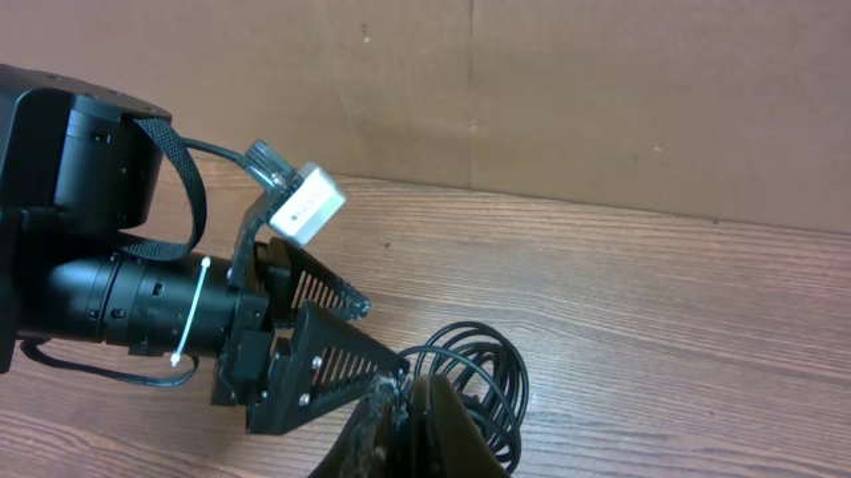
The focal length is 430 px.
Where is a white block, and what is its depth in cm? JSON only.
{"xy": [305, 201], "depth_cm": 23.2}
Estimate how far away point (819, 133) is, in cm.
38.3
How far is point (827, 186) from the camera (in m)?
0.435
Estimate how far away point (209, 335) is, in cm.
22.2
